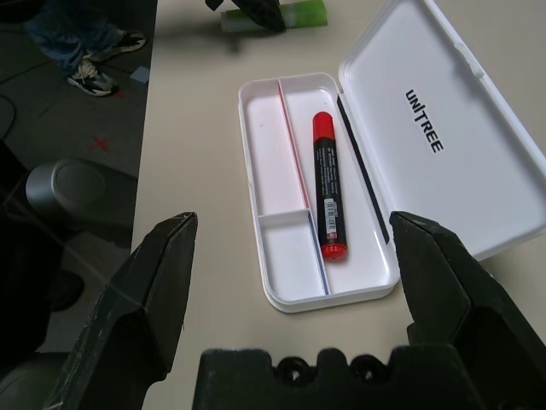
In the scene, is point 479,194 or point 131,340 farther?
point 479,194

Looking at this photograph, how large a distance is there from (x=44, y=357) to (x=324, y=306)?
297mm

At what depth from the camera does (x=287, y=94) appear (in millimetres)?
298

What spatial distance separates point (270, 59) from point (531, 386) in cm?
31.8

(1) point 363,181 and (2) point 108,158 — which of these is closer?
(1) point 363,181

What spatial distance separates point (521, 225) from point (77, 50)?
5.291 feet

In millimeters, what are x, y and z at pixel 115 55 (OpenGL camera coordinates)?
(-666, 654, -1460)

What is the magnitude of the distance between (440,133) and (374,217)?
0.07 m

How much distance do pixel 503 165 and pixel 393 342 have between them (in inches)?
4.56

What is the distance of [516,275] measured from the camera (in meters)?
0.22

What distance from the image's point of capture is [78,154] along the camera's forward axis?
123.2 centimetres

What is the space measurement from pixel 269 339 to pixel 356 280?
6.6 cm

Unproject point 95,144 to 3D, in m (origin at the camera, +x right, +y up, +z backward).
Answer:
(-0.644, 0.224, -1.253)

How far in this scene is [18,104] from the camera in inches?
54.56

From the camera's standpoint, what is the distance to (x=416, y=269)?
3.98 inches

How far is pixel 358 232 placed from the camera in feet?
0.76

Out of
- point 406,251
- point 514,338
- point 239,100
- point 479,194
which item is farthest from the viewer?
point 239,100

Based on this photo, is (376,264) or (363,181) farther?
(363,181)

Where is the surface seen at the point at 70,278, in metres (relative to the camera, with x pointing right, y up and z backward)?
(-0.549, -0.206, -0.929)

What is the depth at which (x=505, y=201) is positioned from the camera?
16.6cm

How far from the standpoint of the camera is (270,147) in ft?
0.88

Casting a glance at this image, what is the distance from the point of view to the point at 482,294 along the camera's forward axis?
0.08 meters

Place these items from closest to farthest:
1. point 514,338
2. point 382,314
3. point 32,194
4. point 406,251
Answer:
1. point 514,338
2. point 406,251
3. point 382,314
4. point 32,194
